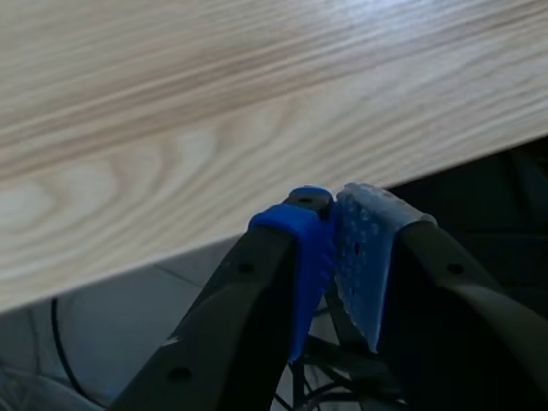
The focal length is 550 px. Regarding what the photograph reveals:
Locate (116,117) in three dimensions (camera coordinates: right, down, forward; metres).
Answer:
(-0.049, -0.027, 0.170)

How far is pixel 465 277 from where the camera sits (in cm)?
8.6

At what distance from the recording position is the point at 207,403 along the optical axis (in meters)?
0.064

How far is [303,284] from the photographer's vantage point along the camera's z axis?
11.1 centimetres

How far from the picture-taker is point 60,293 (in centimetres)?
16.6

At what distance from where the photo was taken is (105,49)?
172mm

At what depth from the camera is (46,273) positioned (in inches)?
6.52

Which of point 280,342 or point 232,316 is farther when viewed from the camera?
point 280,342

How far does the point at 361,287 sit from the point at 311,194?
23 mm

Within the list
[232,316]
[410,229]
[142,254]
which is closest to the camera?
[232,316]

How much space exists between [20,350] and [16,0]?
0.847 metres

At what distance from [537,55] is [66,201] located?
0.508 ft

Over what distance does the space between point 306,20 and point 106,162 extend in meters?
0.077

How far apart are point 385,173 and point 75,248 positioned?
96mm

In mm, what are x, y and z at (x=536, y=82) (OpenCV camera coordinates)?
(84, -39, 170)

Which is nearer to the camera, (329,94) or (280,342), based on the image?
(280,342)

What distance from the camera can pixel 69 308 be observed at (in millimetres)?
901

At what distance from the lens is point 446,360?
3.39 inches

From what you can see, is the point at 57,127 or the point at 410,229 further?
the point at 57,127

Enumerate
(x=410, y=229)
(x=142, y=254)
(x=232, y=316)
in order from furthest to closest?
(x=142, y=254) → (x=410, y=229) → (x=232, y=316)

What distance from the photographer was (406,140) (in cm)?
16.9

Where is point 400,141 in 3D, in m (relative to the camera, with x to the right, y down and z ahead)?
(0.039, -0.020, 0.169)

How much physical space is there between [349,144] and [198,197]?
4.9 centimetres
